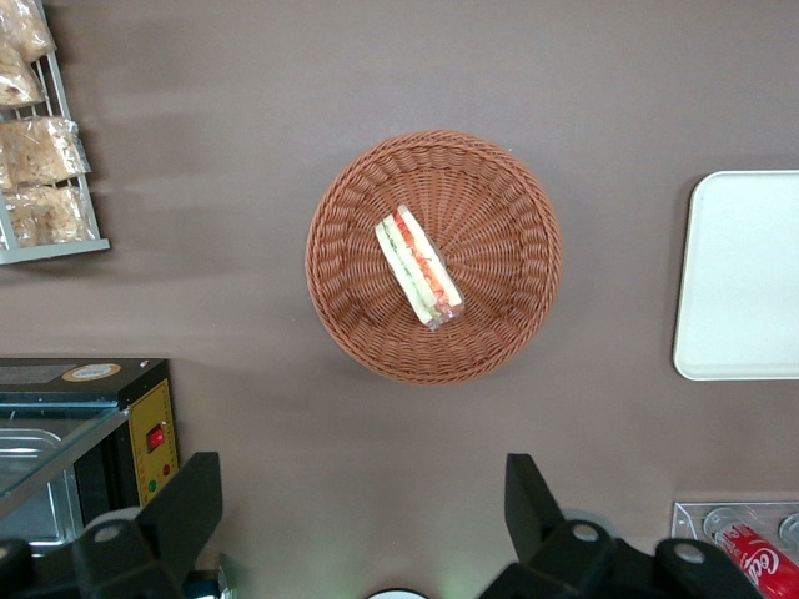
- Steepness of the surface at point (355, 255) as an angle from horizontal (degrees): 4 degrees
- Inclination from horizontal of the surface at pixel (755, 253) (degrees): 0 degrees
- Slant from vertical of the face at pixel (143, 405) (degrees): 2 degrees
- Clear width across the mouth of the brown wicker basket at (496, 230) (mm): 275 mm
